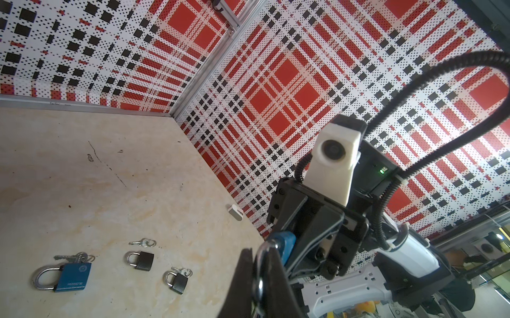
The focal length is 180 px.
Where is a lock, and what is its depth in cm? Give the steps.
Position in the image: (73, 277)
Opposite edges: (61, 265), (63, 291)
Apparent span = sqrt((63 - 61)^2 + (291 - 265)^2) = 26 px
Physical span ≈ 3.9 cm
Distance = focal length * physical span / apparent span = 180 * 3.9 / 26 = 27.0 cm
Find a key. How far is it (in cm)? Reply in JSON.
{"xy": [146, 242], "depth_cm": 41.0}
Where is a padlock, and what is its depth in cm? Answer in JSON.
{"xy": [146, 257], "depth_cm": 38.3}
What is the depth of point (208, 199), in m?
0.644
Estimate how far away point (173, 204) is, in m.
0.527
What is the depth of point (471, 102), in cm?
53.6
